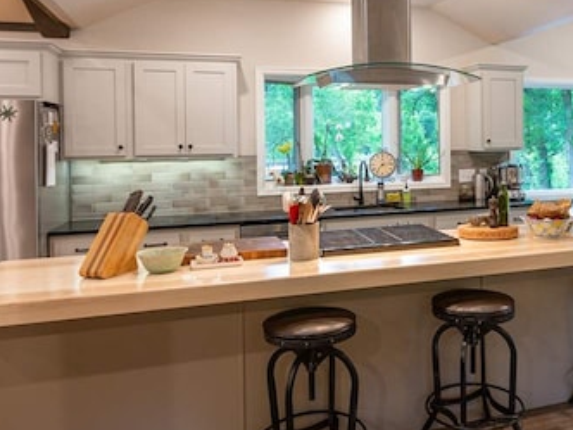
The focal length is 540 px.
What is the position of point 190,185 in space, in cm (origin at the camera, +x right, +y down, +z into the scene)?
(-79, -27, 473)

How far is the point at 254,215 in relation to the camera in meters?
4.60

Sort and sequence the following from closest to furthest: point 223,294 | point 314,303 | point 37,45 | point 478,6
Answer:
point 223,294
point 314,303
point 37,45
point 478,6

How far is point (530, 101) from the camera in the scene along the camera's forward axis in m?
5.53

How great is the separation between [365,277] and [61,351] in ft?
4.28

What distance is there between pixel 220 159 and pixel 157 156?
55 centimetres

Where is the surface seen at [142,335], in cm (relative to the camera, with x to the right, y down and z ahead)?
(-60, 51, 250)

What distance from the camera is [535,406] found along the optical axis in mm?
3001

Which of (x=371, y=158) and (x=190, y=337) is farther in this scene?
(x=371, y=158)

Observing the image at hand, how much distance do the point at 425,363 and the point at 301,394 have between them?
0.66 metres

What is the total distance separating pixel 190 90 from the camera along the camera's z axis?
4351mm

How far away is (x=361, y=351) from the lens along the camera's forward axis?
2732 mm

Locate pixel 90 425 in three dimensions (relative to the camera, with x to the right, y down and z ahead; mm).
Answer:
(-806, 871, 2519)

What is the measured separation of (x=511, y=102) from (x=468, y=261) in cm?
317

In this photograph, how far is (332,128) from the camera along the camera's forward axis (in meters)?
5.01

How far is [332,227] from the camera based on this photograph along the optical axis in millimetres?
4289

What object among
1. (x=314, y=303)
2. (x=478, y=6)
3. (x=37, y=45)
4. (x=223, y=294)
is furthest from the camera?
(x=478, y=6)

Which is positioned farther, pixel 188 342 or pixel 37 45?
pixel 37 45

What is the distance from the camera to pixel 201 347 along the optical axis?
101 inches

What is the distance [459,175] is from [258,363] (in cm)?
335

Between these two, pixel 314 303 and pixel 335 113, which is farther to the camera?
pixel 335 113

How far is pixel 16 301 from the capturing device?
2131mm

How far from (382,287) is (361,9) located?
148 cm
